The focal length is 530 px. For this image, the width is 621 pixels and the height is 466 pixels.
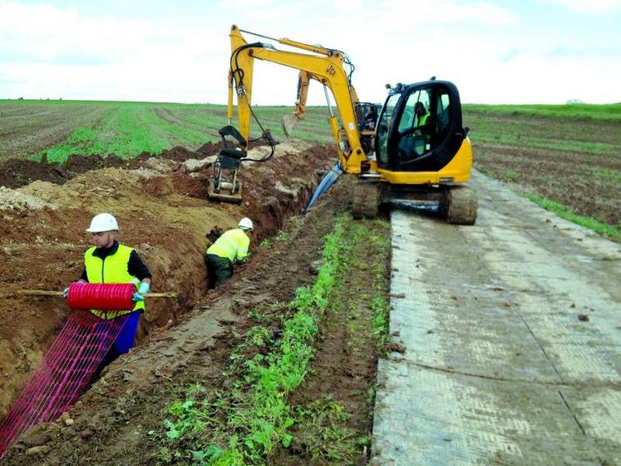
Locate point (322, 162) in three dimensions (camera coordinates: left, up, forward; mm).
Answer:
(-478, 2884, 21625)

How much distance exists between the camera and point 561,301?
23.2ft

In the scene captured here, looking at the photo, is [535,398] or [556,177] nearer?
[535,398]

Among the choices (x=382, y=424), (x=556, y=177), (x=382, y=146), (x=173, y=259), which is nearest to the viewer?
(x=382, y=424)

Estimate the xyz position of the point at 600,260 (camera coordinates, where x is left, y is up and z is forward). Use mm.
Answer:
(-5065, -472, 9195)

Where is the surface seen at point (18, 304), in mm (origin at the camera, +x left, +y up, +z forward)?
(3218, -793, 5809)

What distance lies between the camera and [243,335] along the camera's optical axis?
5.80m

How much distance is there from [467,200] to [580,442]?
7.66 metres

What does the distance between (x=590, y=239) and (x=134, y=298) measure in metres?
9.13

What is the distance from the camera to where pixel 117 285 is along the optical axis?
18.0ft

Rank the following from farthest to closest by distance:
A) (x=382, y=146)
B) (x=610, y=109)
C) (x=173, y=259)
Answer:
(x=610, y=109), (x=382, y=146), (x=173, y=259)

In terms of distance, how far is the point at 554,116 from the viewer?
46.3m

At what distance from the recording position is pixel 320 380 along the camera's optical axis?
5066mm

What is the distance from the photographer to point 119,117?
127ft

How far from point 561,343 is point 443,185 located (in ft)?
21.7

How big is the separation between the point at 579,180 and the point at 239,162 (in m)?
14.3

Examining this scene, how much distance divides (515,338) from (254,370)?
10.0 feet

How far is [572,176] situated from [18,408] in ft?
68.1

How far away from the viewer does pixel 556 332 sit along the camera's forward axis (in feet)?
20.1

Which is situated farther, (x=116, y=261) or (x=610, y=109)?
(x=610, y=109)

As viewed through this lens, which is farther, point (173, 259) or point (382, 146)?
point (382, 146)

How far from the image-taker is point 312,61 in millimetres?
11477

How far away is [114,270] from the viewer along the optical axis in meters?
5.73
